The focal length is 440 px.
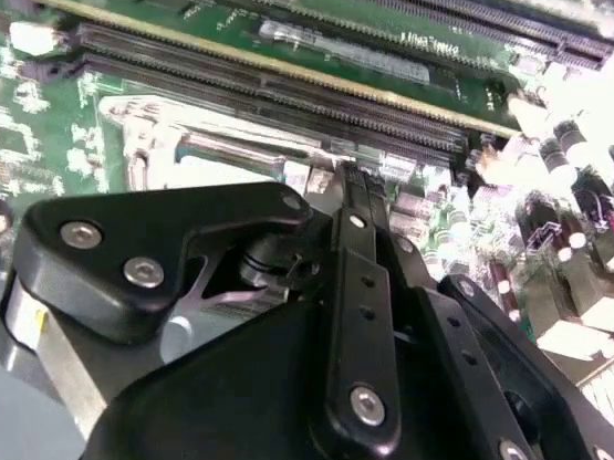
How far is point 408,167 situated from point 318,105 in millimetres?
42

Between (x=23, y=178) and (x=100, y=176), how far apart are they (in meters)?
0.039

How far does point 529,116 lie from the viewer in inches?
4.69

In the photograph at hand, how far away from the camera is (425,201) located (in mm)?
164

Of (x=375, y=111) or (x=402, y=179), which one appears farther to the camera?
(x=402, y=179)

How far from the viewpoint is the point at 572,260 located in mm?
176

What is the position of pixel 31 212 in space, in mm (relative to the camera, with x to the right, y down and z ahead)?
(-45, -3, 72)

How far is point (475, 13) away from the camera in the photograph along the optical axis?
0.112 metres

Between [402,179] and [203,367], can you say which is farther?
[402,179]

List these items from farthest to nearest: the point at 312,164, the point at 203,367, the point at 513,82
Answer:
the point at 312,164
the point at 513,82
the point at 203,367

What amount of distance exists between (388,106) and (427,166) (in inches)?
1.18

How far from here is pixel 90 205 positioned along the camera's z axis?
0.079m

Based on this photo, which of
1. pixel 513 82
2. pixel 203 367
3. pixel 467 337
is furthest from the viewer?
pixel 513 82

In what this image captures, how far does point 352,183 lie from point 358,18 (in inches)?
1.97

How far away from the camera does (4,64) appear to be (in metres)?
0.156

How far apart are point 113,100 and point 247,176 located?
2.16 inches

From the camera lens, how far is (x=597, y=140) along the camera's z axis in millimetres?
143

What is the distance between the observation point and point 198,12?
4.57 inches

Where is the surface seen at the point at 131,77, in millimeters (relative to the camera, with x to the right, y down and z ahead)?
(-60, -52, 151)

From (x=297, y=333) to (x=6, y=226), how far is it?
19.1cm

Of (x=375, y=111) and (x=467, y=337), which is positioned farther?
(x=375, y=111)

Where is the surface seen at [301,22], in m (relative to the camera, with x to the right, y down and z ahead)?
(-0.002, -0.060, 0.125)

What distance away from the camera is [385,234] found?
126mm
